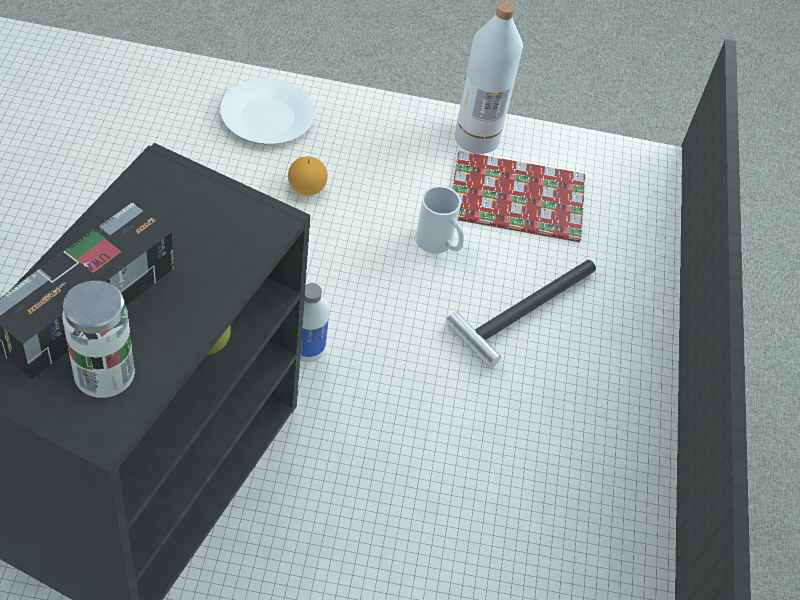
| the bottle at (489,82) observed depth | 2.11 m. |
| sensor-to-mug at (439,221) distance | 2.02 m. |
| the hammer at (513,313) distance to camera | 1.99 m. |
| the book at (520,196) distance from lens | 2.18 m. |
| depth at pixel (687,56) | 3.54 m. |
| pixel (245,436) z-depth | 1.81 m. |
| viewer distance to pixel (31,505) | 1.44 m. |
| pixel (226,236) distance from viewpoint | 1.47 m. |
